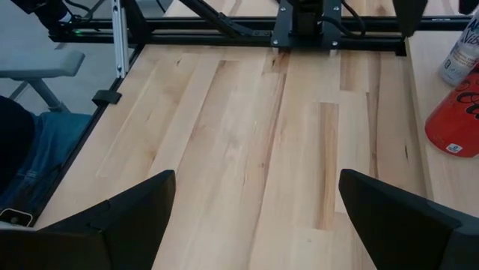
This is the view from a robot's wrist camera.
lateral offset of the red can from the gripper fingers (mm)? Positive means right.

218

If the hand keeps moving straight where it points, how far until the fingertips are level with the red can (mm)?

147

